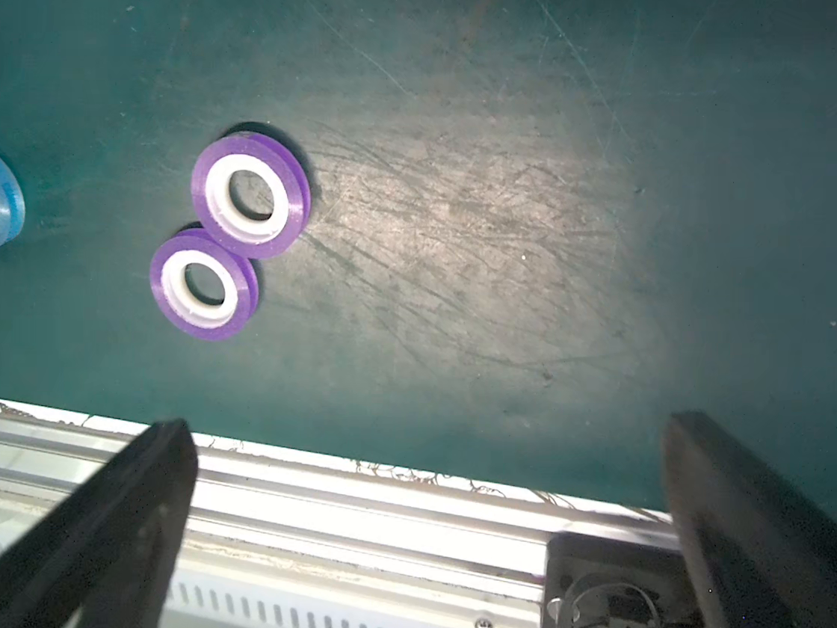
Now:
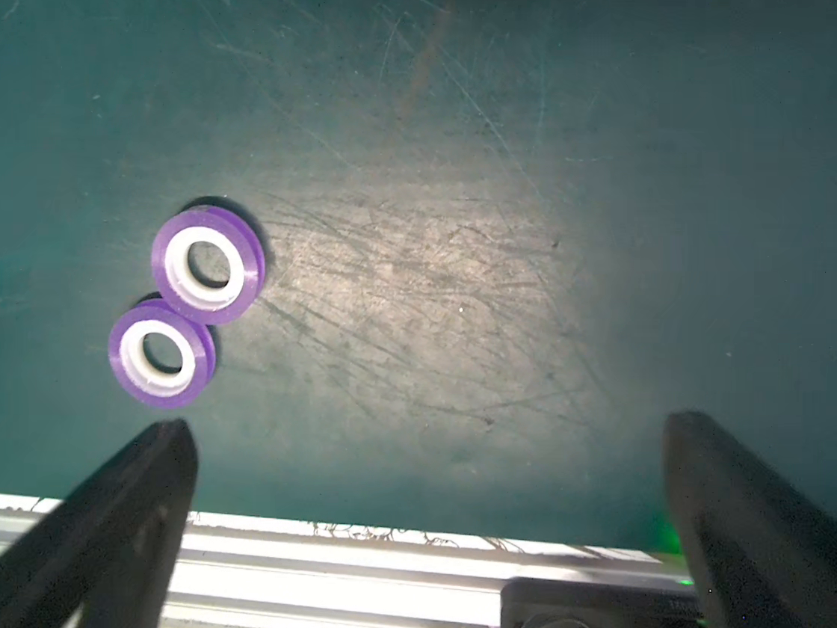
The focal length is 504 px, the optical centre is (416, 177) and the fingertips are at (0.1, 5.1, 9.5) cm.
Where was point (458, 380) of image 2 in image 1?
[516, 331]
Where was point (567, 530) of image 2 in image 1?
[623, 491]
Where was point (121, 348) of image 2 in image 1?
[163, 276]
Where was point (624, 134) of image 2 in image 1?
[731, 66]
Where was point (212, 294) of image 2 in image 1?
[254, 227]
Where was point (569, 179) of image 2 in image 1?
[660, 117]
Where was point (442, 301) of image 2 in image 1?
[502, 247]
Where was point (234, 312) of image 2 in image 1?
[277, 247]
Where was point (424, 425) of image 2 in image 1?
[477, 374]
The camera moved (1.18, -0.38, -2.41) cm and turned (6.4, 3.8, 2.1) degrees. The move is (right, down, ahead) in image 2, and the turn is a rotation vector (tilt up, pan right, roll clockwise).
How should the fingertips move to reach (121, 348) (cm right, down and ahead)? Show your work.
Same point in image 1: (163, 276)
Lens distortion: small
With the camera's turn undone = (163, 276) rotated by (-6.4, -3.8, -2.1) degrees = (116, 352)
Disparity in x = 116 − 121 = -5 px, too small to triangulate
Estimated depth ≈ 25.4 cm
Right of the camera ≈ -14.9 cm
Down from the camera ≈ 8.0 cm
Offset = (right, down, depth) − fingertips = (-14.9, 8.0, 25.4) − (0.1, 5.1, 9.5) = (-15.0, 2.9, 15.9) cm
Between the fingers? no
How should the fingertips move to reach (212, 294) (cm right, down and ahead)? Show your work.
Same point in image 1: (254, 227)
Lens distortion: small
With the camera's turn undone = (254, 227) rotated by (-6.4, -3.8, -2.1) degrees = (216, 294)
Disparity in x = 216 − 212 = 4 px, too small to triangulate
Estimated depth ≈ 24.5 cm
Right of the camera ≈ -10.0 cm
Down from the camera ≈ 5.3 cm
Offset = (right, down, depth) − fingertips = (-10.0, 5.3, 24.5) − (0.1, 5.1, 9.5) = (-10.1, 0.2, 15.0) cm
Between the fingers? no
